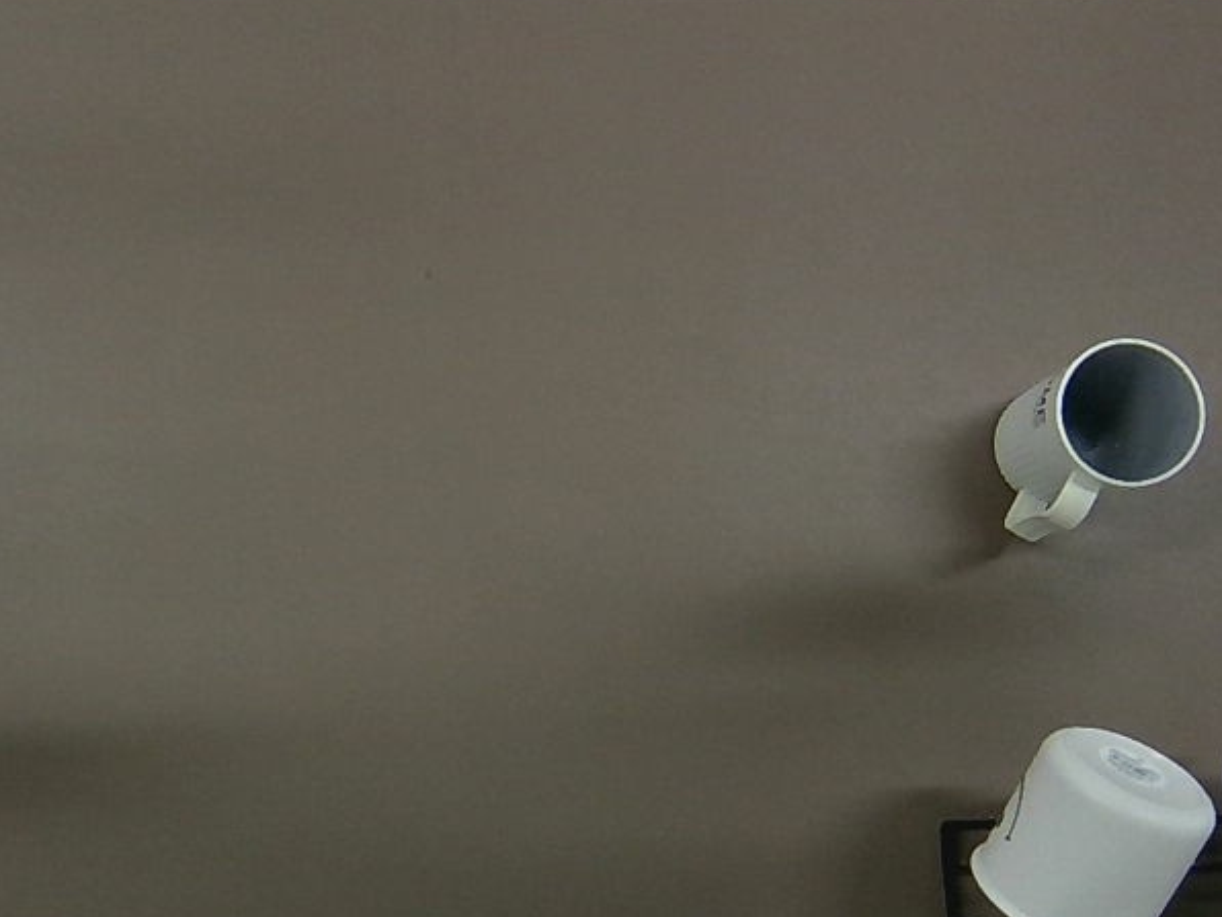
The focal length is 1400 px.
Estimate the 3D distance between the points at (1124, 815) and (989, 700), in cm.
17.1
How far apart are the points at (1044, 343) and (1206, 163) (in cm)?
15.8
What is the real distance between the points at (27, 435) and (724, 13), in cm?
51.5
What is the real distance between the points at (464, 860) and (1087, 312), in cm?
51.5
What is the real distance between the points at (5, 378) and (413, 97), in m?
0.312
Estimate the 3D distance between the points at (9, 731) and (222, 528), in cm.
17.7
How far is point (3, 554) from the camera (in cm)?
86.0
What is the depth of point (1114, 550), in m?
0.851
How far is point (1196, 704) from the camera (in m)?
0.845
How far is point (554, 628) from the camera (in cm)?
85.2
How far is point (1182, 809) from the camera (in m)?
0.690
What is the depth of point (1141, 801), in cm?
68.7
